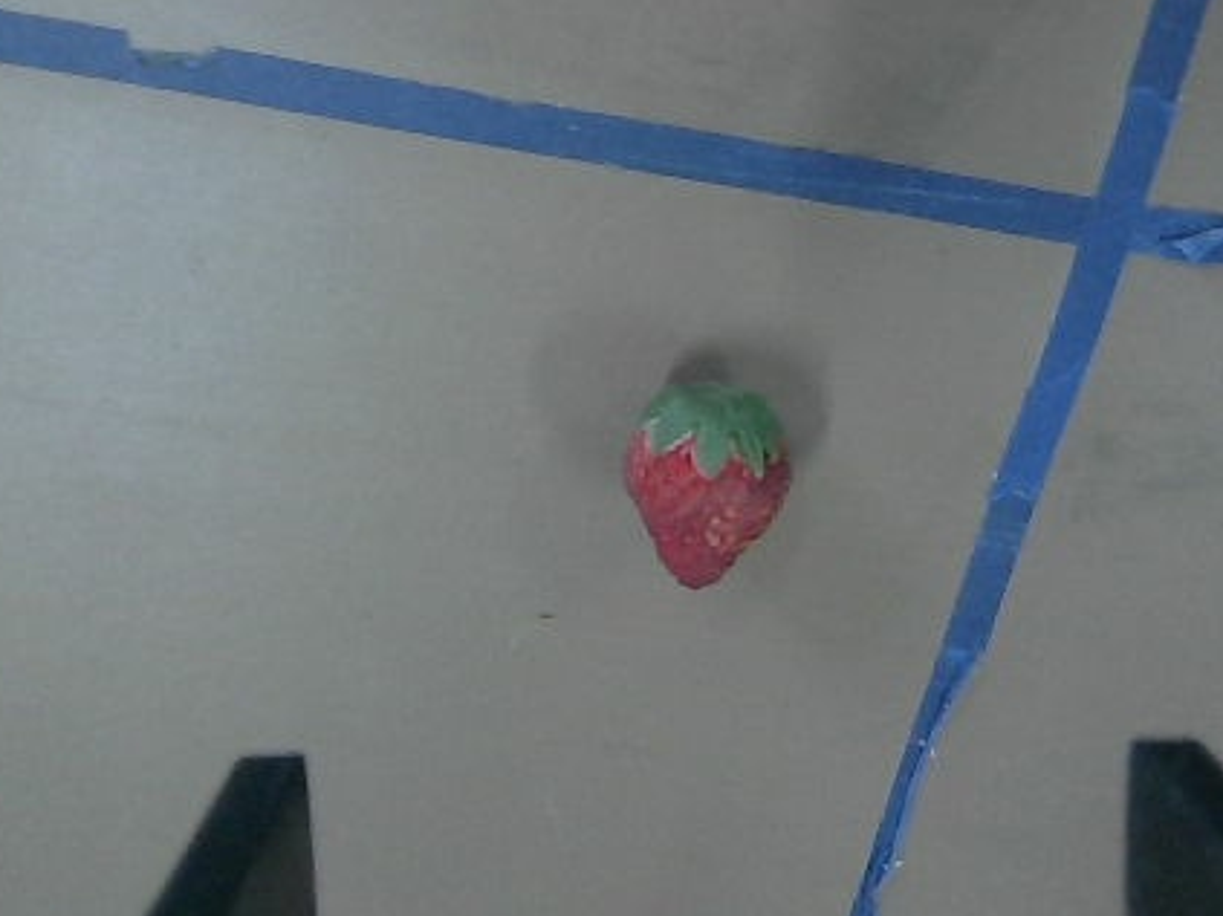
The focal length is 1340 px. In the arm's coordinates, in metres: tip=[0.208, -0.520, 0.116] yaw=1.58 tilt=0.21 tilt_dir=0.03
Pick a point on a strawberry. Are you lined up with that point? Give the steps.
Strawberry: at (704, 466)
Going straight down, the gripper lands at: (675, 451)
Gap right in the picture ≈ 0.005 m
Gap up in the picture ≈ -0.002 m
Picture right, in the arm's axes = (cos(yaw), sin(yaw)) = (cos(1.58), sin(1.58)) = (-0.009, 1.000)
Picture up, in the arm's axes = (-sin(yaw), cos(yaw)) = (-1.000, -0.009)
Move = gap right · picture right + gap up · picture up = 0.005 · (-0.009, 1.000) + (-0.002) · (-1.000, -0.009) = (0.002, 0.005) m
Goal = tip + move = (0.208, -0.520) + (0.002, 0.005) = (0.210, -0.515) m
Distance to move = √(0.002² + 0.005²) = 0.005 m
Lined up (within 0.02 m)? 0.005 < 0.02, so yes
